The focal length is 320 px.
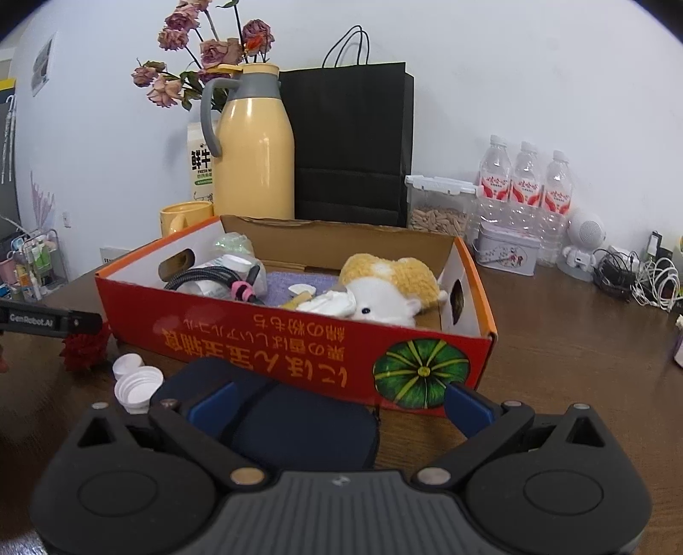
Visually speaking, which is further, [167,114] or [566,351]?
[167,114]

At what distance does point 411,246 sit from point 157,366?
306 mm

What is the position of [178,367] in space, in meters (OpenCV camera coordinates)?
(-0.135, 0.049, 0.235)

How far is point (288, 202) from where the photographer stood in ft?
1.612

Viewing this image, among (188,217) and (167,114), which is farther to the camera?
(167,114)

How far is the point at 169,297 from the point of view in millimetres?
205

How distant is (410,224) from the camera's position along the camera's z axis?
510 mm

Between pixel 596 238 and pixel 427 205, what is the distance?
1.119ft

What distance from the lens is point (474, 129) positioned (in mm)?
499

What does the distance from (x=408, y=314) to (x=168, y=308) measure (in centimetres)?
18.3

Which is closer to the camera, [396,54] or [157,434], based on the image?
[157,434]

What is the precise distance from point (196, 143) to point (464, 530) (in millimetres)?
660

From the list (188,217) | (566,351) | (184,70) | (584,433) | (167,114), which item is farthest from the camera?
(167,114)

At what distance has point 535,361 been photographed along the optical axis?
0.857 feet

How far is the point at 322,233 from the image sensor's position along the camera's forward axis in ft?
1.296

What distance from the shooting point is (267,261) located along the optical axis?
1.418 ft

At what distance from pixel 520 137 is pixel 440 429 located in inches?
22.06

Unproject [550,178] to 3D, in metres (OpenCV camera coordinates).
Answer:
(0.385, -0.239, 0.458)

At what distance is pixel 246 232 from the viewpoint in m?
0.420

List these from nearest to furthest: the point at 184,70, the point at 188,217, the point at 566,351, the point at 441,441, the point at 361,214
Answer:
the point at 441,441 < the point at 566,351 < the point at 188,217 < the point at 361,214 < the point at 184,70

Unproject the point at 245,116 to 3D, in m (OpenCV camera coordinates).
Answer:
(-0.144, -0.286, 0.397)

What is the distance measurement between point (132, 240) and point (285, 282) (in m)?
0.941

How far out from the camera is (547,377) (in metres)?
0.239
